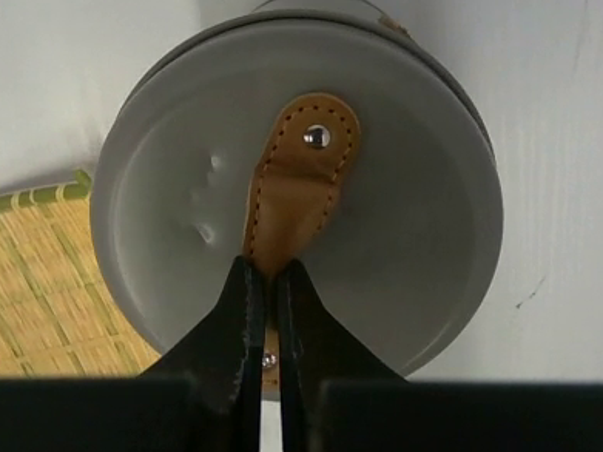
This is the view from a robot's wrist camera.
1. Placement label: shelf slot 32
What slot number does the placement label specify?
The placement label specifies slot 32.
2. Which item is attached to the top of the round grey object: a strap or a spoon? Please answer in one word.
Strap
3. Depth check: which is nearer the camera, the lid at pixel <188, 175> or the spot at <560, 99>?
The lid at pixel <188, 175> sits closer.
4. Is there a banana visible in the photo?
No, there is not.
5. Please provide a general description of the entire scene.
A round grey metal object with a brown stitched strap fastened by shiny rivets sits on a white surface, viewed from above. Dark gripper fingers reach in from the bottom edge and meet at the strap. Part of a yellow woven mat with a green edge is visible at the left.
